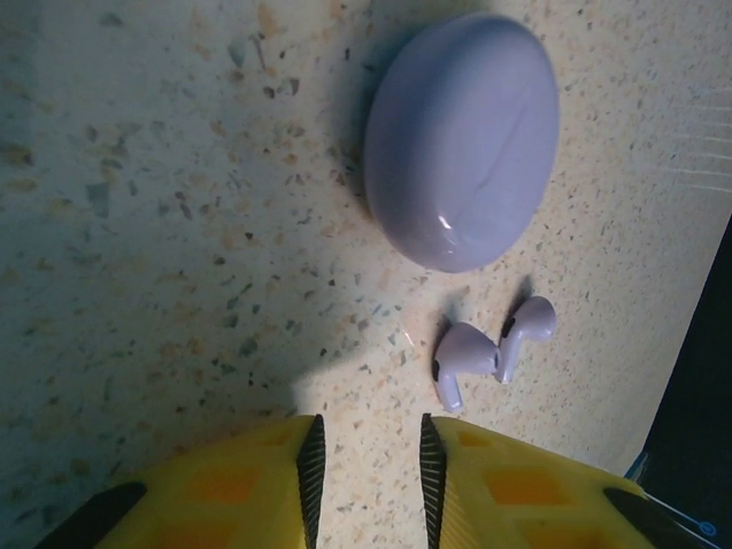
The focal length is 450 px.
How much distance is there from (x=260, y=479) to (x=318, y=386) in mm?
32

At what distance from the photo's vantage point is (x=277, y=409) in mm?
91

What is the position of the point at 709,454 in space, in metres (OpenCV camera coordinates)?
(0.442, 0.231, 0.569)

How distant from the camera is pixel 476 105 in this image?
0.245 ft

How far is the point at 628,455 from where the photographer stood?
0.48 m

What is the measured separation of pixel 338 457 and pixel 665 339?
42.4 centimetres

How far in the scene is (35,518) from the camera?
6.4cm

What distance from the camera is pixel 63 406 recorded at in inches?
2.42

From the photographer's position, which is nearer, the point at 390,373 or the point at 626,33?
the point at 390,373

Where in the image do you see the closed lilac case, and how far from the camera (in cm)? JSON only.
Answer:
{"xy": [462, 138], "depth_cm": 7.5}

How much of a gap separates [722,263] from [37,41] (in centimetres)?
67.3

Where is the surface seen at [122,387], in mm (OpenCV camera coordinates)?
(-37, 17, 67)

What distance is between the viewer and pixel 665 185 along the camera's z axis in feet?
0.81

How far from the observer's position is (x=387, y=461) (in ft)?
0.42

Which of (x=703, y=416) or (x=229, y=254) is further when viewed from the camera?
(x=703, y=416)

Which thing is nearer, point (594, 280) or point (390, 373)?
point (390, 373)

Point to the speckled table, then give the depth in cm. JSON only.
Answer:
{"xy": [171, 229], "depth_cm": 6.4}

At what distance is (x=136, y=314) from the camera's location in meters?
0.07

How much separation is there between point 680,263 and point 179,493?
40.3 cm
